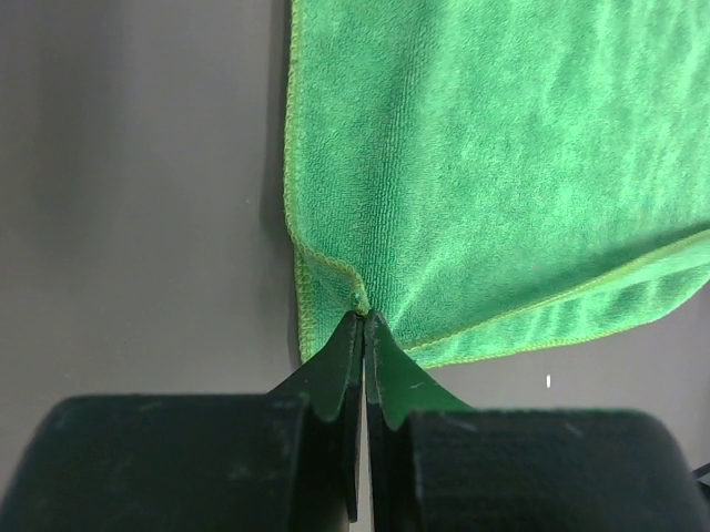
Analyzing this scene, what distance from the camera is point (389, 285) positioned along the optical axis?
0.566ft

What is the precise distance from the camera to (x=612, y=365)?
268 millimetres

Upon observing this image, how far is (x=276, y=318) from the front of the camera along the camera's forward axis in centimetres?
16.8

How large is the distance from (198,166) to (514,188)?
0.442 ft

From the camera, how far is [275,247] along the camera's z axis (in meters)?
0.162

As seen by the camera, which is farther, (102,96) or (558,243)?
(558,243)

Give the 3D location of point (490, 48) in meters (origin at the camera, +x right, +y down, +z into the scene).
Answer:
(0.053, -0.090, 0.176)

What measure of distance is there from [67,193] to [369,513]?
12.6cm

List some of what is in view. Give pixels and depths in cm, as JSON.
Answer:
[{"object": "towel", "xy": [499, 166], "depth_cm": 19.1}]

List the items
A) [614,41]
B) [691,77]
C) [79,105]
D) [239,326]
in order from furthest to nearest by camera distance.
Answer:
[691,77], [614,41], [239,326], [79,105]

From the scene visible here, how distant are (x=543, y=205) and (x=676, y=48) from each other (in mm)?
116

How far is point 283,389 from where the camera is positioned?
0.273 feet

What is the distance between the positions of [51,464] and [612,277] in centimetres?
25.5

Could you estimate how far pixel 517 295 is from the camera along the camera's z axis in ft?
0.685

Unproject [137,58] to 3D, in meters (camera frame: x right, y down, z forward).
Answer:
(-0.068, -0.064, 0.131)

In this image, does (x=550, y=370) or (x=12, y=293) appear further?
(x=550, y=370)

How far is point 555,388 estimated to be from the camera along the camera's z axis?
0.816ft

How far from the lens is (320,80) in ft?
0.505
